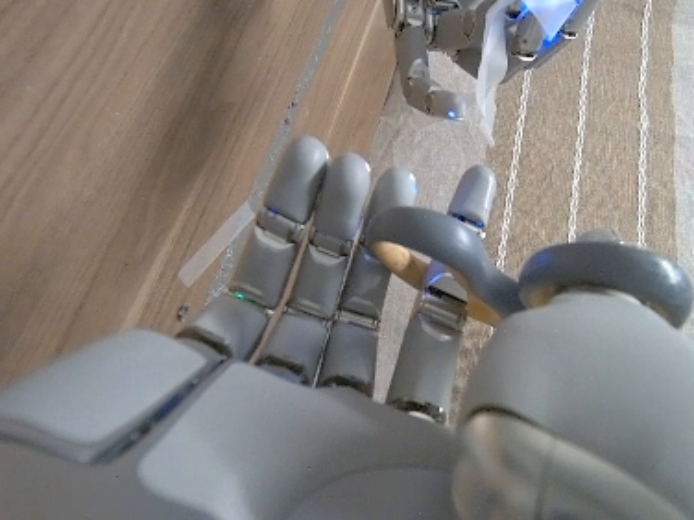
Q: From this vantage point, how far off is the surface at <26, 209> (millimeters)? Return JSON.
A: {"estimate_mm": 251}
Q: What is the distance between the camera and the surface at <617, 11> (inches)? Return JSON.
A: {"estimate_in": 31.7}
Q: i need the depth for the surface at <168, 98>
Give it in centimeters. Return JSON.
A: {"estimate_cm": 33.4}
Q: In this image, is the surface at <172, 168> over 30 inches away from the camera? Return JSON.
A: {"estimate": false}
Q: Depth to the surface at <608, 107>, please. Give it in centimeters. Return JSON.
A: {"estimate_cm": 71.6}
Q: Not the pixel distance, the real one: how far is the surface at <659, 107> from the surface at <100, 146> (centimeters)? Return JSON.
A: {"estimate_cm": 85.4}
